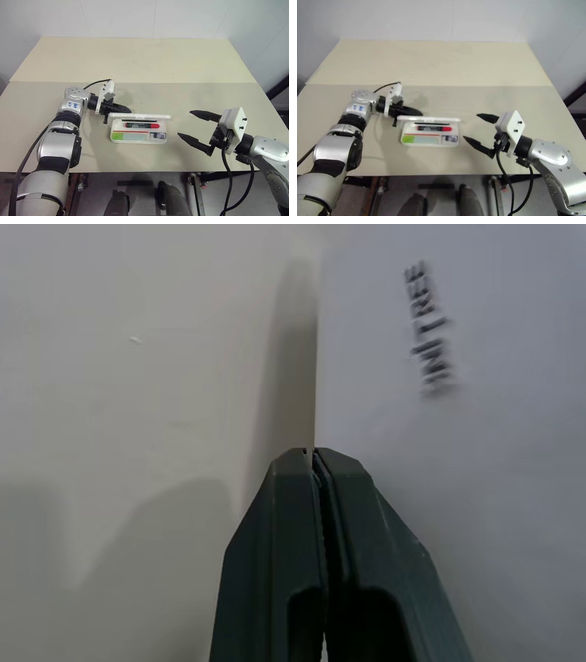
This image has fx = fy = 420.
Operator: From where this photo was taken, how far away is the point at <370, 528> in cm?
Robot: 6.6 centimetres
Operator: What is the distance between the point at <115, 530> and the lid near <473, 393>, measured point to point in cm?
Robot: 10.5 centimetres
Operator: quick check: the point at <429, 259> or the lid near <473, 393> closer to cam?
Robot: the lid near <473, 393>
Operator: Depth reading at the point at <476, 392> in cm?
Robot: 8.3 centimetres
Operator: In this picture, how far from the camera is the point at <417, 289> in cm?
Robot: 10.6 centimetres
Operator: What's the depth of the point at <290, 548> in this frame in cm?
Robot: 6.3 centimetres
